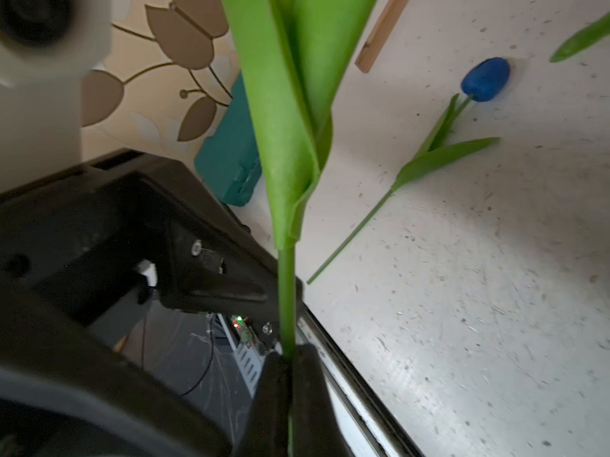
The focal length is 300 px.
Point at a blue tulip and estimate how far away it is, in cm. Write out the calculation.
Location: (485, 78)
Edges: (475, 67), (500, 91)
Size in pixels = √((500 − 475)² + (91 − 67)²) = 35 px
Actual size ≈ 3.3 cm
Distance from the camera = focal length × actual size / size in pixels = 300 × 3.3 / 35 = 28.3 cm
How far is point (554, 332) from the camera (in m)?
0.226
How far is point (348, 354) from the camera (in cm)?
33.2
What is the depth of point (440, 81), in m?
0.354
